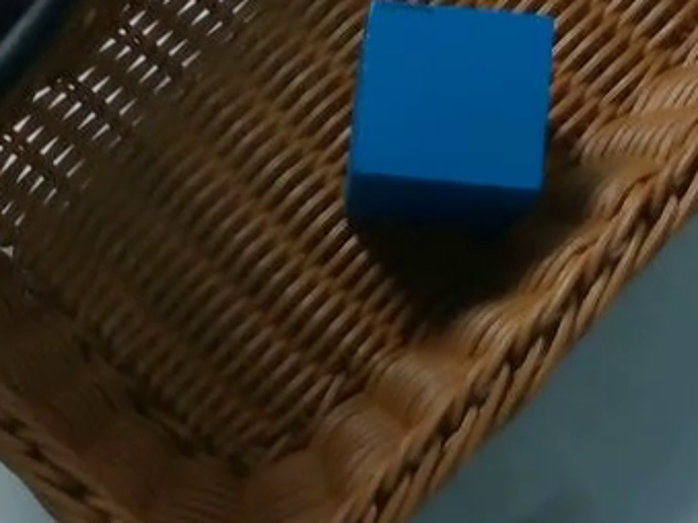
The width of the blue cube is 5.1 centimetres.
The basket has a depth from the camera of 35.7 centimetres.
The Euclidean distance from the blue cube at [449, 114] to the basket at [266, 478] measures 11.5 centimetres.
